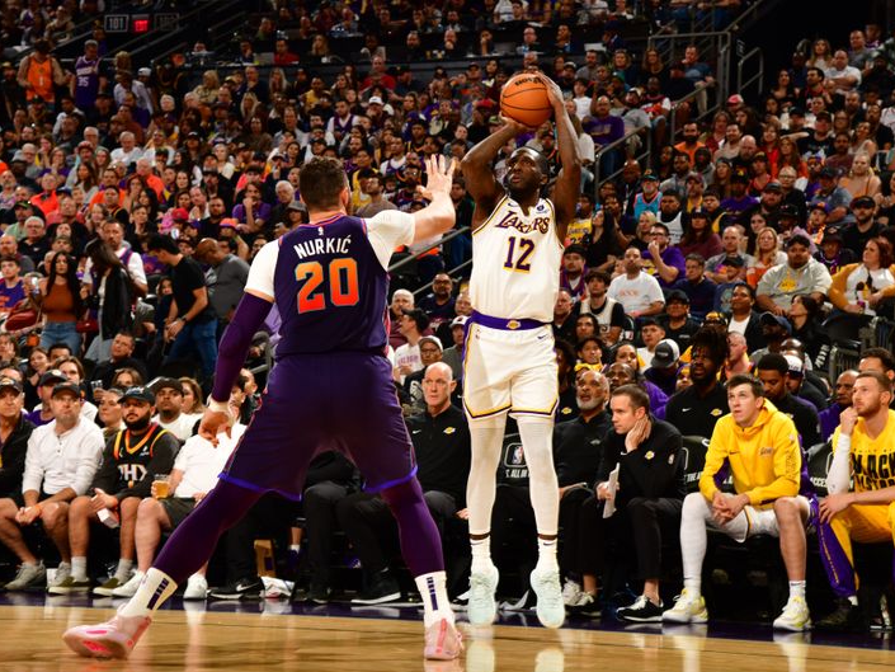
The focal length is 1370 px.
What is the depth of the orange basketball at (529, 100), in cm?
689.1
